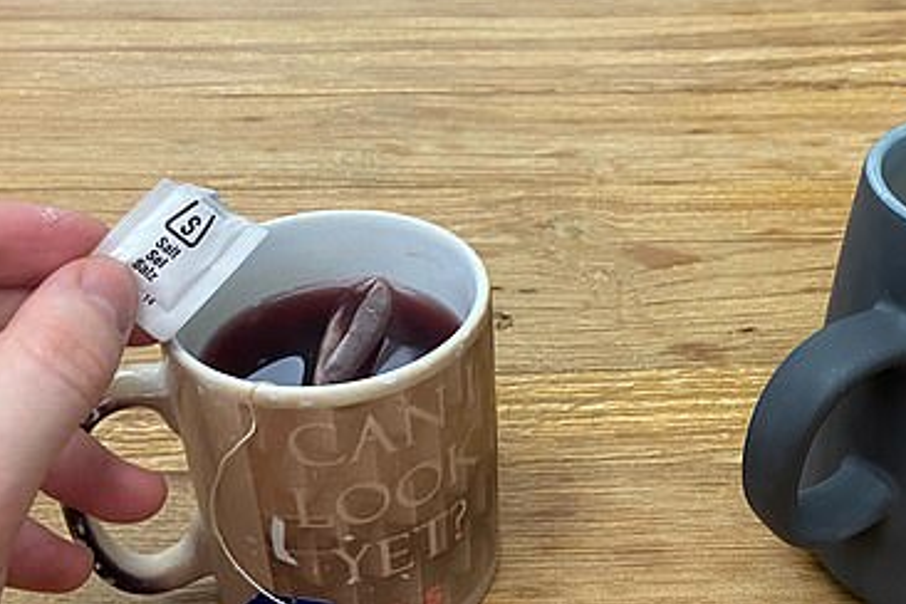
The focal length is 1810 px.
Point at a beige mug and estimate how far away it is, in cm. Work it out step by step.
Location: (330, 449)
Edges: (290, 592), (399, 216)
Span in the image = √((399 − 290)² + (592 − 216)²) = 391 px
Physical span ≈ 9.4 cm
Distance from the camera = focal length × physical span ÷ span in the image = 1810 × 9.4 ÷ 391 = 43.5 cm
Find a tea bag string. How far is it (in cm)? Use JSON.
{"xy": [219, 526], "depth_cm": 43.8}
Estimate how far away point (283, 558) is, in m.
0.43
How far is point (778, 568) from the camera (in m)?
0.48
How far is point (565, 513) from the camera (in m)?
0.50
